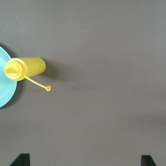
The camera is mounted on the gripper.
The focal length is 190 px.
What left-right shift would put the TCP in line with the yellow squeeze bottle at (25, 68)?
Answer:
Approximately 14.3 centimetres to the left.
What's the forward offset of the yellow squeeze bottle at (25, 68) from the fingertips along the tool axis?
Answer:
About 24.6 centimetres.
